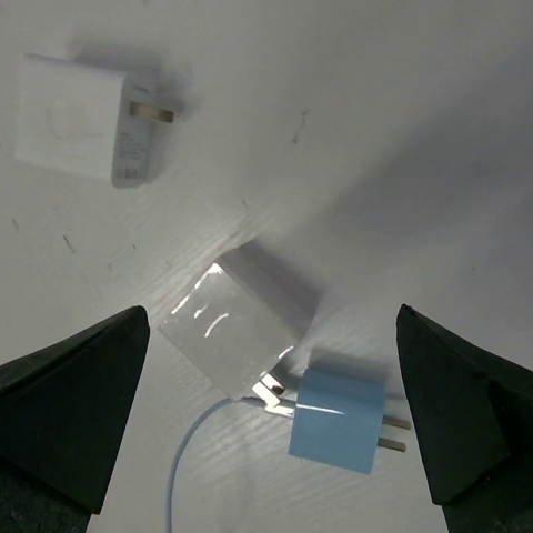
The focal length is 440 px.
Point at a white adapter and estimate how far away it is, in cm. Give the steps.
Pixel: (82, 113)
Opposite edges: (75, 174), (102, 69)
Size in the image = √((102 − 75)² + (174 − 69)²) = 108 px
True size ≈ 5.0 cm
Distance = focal length × true size / size in the image = 440 × 5.0 / 108 = 20.4 cm
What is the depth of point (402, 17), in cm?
19.5
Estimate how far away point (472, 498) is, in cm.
8.7
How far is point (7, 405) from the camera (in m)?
0.076
